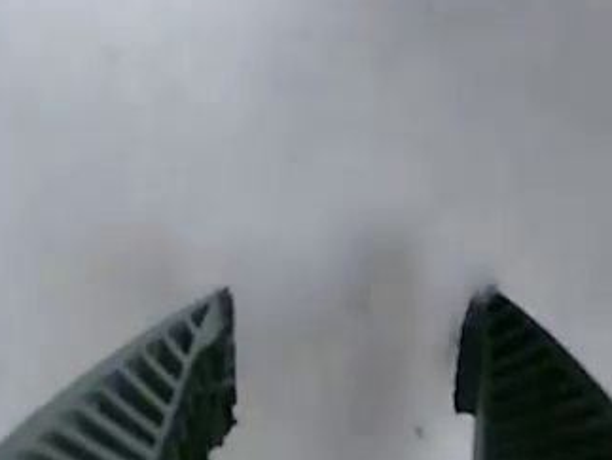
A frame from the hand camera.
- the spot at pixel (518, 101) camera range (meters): 0.143
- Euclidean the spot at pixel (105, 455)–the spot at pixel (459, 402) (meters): 0.051
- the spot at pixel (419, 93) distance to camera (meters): 0.148
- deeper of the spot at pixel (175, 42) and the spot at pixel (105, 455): spot at pixel (175, 42)
